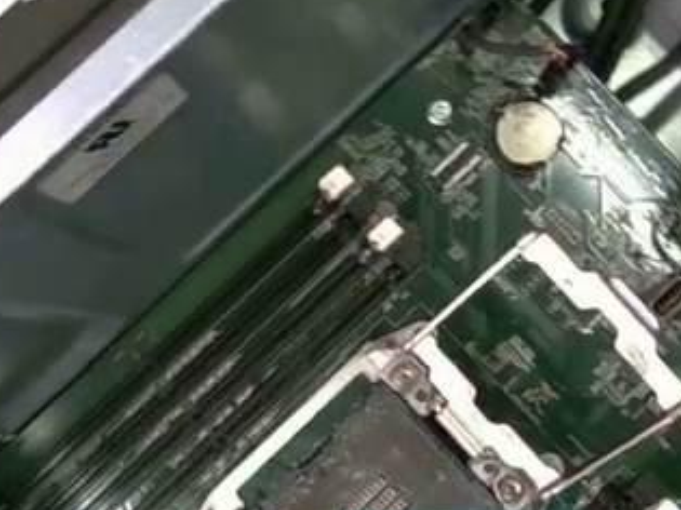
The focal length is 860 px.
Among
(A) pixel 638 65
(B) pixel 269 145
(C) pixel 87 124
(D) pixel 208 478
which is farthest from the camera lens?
(A) pixel 638 65

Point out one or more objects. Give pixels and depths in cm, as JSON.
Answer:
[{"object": "thin square silver cpu cover", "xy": [472, 400], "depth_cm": 24.9}]

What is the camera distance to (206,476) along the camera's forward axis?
0.259 meters

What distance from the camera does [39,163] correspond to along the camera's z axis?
0.387ft

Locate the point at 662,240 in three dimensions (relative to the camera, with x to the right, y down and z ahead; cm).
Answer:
(10.0, -0.4, 26.0)

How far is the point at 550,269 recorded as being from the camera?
0.259m

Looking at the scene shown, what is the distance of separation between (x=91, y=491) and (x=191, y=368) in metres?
0.048

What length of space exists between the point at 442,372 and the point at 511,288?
3.4 cm

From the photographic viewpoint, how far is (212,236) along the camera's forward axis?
0.261 m

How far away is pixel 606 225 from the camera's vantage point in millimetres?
262

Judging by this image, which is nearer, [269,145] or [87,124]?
[87,124]

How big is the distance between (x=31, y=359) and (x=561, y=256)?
154 mm

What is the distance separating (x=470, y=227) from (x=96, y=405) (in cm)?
12.5

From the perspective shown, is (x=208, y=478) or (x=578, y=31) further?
(x=578, y=31)

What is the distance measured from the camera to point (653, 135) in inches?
10.41

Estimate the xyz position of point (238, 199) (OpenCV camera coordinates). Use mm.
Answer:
(-29, -16, 254)

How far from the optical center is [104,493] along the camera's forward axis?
25.9 centimetres

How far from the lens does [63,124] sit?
11.8 centimetres
